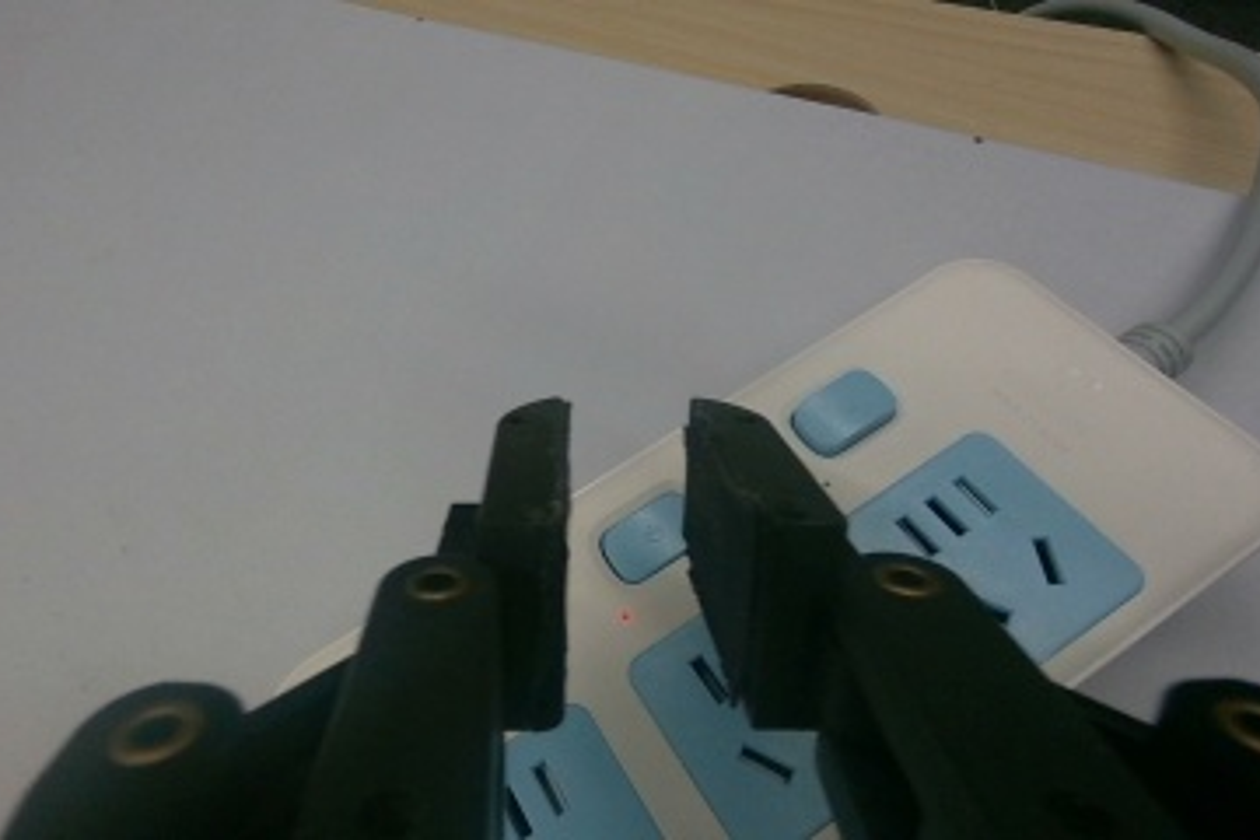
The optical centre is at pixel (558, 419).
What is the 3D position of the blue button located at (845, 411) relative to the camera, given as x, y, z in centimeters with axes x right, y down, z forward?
(5.2, -0.1, 13.8)
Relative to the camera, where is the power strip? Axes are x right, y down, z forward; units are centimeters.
(7.9, 0.7, 13.0)
